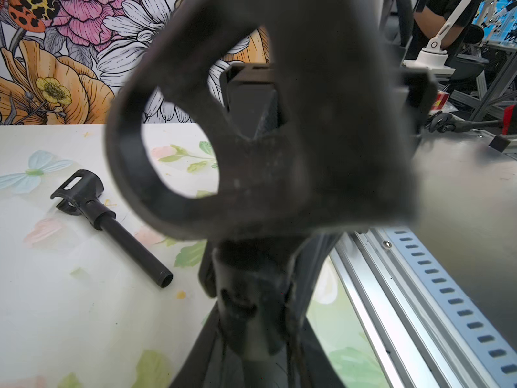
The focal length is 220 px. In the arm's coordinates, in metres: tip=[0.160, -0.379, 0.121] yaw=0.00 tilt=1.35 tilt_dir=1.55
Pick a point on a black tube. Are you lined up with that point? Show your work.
Black tube: pixel (130, 244)
Where the gripper would land if it went straight down: (247, 381)
Error right in the picture ≈ -0.136 m
Error up in the picture ≈ 0.109 m
Picture right, in the arm's axes = (cos(yaw), sin(yaw)) = (cos(0.00), sin(0.00)) = (1.000, 0.000)
Picture up, in the arm's axes = (-sin(yaw), cos(yaw)) = (0.000, 1.000)
Move = error right · picture right + error up · picture up = -0.136 · (1.000, 0.000) + 0.109 · (0.000, 1.000) = (-0.136, 0.109) m
Goal = tip + move = (0.160, -0.379) + (-0.136, 0.109) = (0.024, -0.270) m
Distance to move = √((-0.136)² + 0.109²) = 0.174 m
Lined up (within 0.02 m)? 0.174 ≥ 0.02, so no
